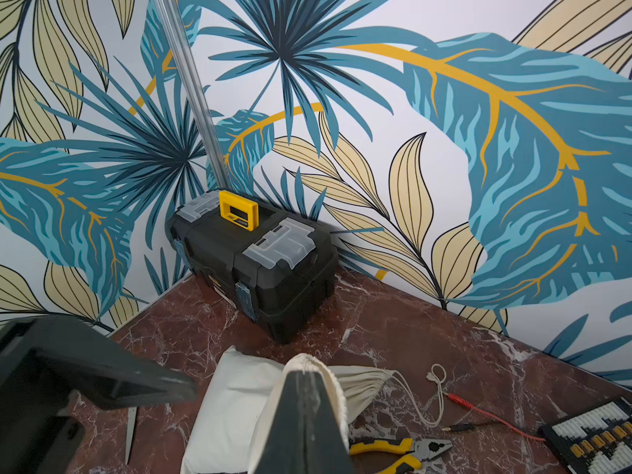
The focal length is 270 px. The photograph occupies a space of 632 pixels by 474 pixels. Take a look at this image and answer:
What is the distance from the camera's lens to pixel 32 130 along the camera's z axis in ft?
1.519

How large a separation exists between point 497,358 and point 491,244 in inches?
7.70

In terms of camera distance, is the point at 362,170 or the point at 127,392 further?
the point at 362,170

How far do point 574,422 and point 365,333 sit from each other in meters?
0.315

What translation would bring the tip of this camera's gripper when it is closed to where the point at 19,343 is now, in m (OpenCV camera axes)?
(-0.144, 0.000, 0.030)

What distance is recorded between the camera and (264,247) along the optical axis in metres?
0.510

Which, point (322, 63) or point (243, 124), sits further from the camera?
point (243, 124)

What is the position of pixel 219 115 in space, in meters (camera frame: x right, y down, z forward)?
(-0.262, -0.305, 0.698)

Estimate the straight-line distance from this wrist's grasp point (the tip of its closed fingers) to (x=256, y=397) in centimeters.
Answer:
36.6

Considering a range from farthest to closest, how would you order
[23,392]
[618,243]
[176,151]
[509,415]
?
1. [176,151]
2. [509,415]
3. [618,243]
4. [23,392]

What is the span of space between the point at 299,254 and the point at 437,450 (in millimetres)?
343

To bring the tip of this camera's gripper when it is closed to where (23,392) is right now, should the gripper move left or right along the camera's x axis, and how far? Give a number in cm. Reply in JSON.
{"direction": "left", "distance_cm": 13.7}

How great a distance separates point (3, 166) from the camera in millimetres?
446

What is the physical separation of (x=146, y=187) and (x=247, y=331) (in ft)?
1.409

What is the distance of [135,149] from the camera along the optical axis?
2.012 feet

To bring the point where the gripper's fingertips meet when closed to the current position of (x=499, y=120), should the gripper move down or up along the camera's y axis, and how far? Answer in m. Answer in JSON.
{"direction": "up", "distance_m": 0.200}

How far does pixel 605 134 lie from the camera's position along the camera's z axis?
333 millimetres

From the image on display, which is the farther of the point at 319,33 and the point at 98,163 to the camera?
the point at 98,163

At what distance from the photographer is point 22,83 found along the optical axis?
0.436m

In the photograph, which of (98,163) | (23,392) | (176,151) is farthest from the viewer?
(176,151)

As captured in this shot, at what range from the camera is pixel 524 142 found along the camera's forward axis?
1.245ft

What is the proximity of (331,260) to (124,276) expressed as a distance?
546 millimetres

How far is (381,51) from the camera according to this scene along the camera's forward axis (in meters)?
0.415

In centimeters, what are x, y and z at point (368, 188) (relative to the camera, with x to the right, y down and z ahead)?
(10.6, -9.4, 55.5)

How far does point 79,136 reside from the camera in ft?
1.710

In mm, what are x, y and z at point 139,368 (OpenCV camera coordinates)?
(-91, 63, 133)

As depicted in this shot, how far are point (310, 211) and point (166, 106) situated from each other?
440mm
